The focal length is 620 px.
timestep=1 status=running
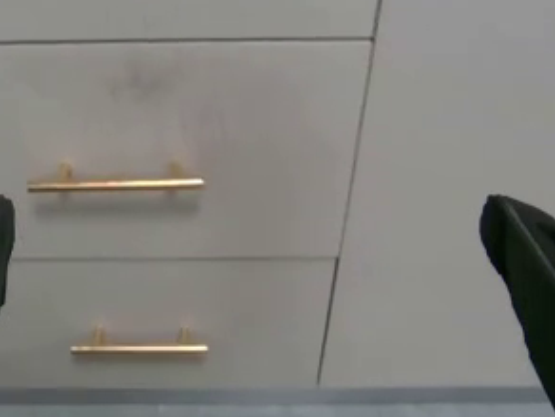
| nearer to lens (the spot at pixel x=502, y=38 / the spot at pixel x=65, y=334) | the spot at pixel x=502, y=38 |
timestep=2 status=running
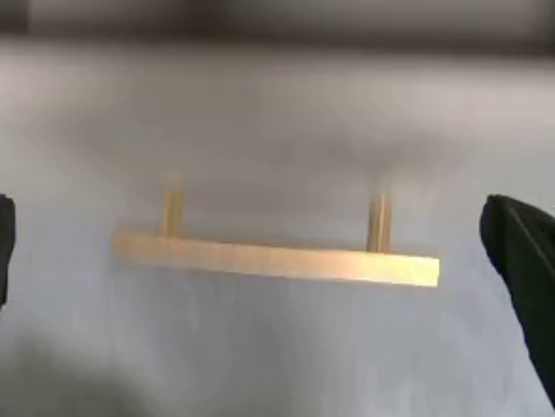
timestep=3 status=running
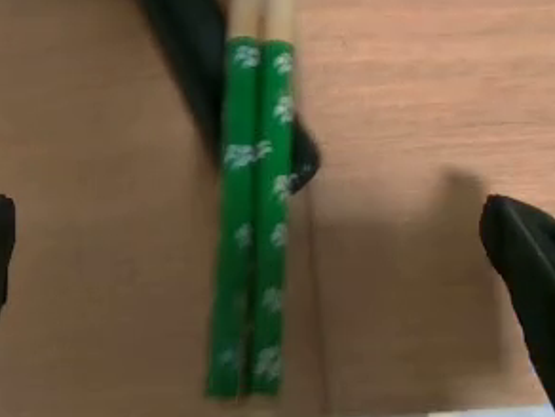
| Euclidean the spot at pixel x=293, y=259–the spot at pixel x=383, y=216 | 2 cm |
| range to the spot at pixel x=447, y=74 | 16 cm |
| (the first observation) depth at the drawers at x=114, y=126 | 51 cm |
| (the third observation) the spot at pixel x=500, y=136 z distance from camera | 15 cm |
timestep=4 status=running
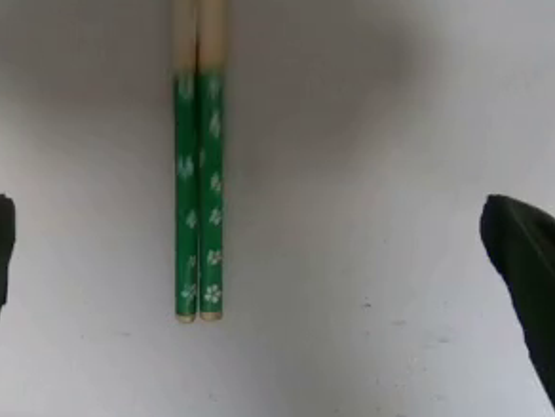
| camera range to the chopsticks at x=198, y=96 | 18 cm |
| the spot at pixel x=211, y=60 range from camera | 18 cm |
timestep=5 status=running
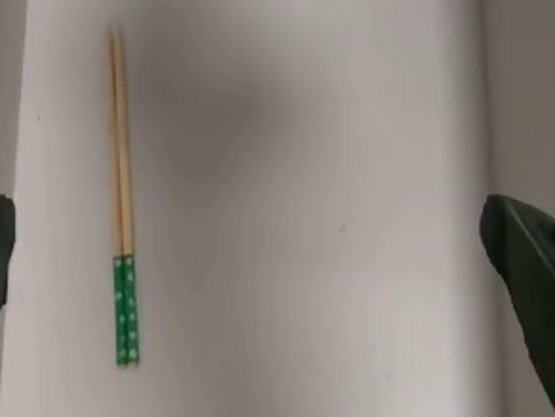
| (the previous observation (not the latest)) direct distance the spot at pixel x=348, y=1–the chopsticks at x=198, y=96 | 5 cm |
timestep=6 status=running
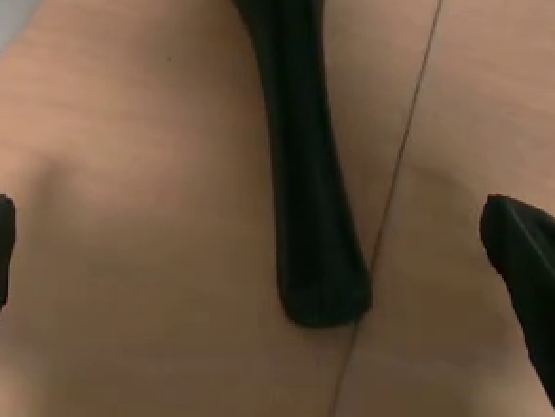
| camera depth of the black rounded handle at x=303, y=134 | 17 cm |
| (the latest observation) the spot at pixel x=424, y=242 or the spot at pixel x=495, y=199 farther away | the spot at pixel x=424, y=242 |
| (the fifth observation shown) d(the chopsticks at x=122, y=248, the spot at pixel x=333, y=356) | 16 cm |
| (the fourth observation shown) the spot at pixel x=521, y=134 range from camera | 19 cm |
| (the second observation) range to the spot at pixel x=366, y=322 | 68 cm |
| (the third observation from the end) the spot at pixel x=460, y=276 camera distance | 21 cm |
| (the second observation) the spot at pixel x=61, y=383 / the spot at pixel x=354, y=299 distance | 35 cm |
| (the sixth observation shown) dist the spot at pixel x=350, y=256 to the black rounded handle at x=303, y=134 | 3 cm |
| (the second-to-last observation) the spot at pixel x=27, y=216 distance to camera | 42 cm |
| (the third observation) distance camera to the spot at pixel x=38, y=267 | 14 cm |
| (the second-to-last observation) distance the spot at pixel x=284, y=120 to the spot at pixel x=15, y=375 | 26 cm |
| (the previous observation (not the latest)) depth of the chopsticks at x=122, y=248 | 42 cm |
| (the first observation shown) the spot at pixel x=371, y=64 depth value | 49 cm |
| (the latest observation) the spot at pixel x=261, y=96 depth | 18 cm |
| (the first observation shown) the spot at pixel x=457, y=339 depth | 73 cm |
